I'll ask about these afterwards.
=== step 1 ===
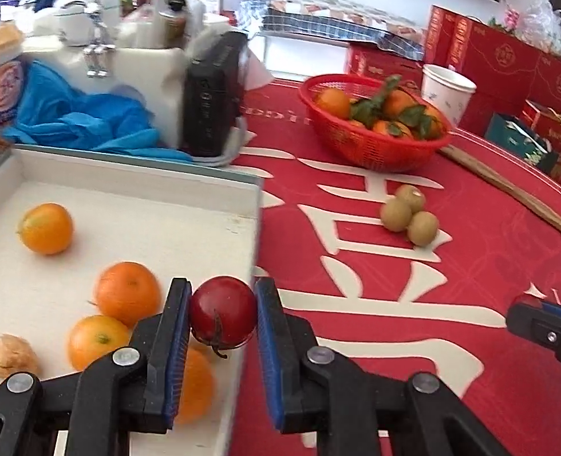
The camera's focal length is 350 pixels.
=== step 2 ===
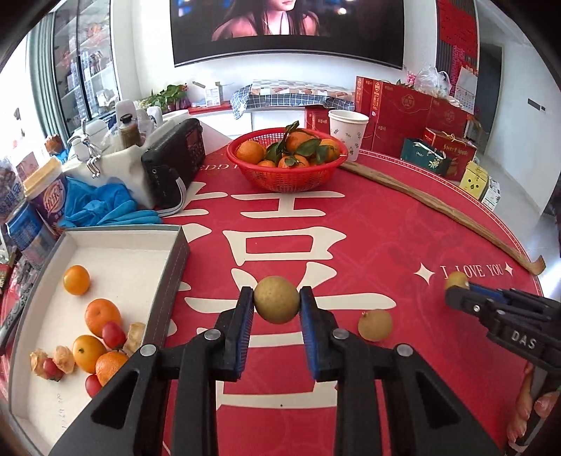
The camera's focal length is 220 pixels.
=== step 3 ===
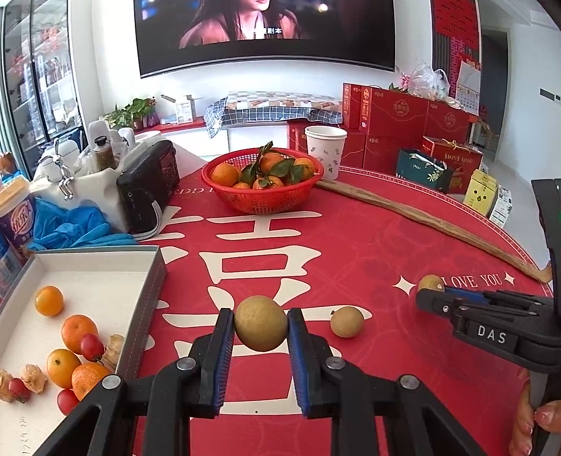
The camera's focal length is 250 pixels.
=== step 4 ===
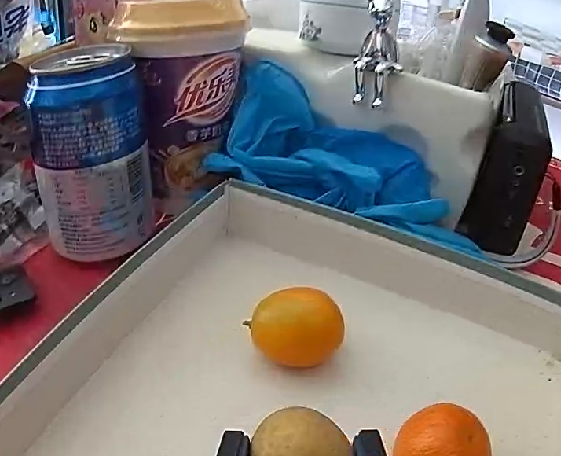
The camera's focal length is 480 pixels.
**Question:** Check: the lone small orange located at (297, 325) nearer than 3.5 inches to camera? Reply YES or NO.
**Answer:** NO

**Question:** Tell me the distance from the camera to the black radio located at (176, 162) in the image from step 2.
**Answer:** 9.7 inches

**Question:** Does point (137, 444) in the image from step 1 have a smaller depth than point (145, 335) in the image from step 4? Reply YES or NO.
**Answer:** YES

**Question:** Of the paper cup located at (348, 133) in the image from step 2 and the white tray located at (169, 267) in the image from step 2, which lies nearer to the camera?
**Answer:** the white tray

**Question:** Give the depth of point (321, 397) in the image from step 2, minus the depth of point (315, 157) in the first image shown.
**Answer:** -8.5 inches

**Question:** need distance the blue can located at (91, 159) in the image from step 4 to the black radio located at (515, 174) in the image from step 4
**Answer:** 8.9 inches

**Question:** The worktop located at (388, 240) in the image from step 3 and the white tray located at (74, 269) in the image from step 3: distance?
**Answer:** 15.5 inches

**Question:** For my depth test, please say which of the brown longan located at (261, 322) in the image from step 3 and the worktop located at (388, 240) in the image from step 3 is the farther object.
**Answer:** the worktop

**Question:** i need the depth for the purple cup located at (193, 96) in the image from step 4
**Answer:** 10.1 inches

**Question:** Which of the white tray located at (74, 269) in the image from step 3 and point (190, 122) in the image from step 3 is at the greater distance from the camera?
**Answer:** point (190, 122) in the image from step 3

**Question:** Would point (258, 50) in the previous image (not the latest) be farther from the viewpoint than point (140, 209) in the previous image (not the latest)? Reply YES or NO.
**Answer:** YES

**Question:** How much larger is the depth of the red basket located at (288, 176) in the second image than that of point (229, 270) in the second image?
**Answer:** 1.6 inches

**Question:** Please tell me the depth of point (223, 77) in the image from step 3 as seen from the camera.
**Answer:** 60.7 inches

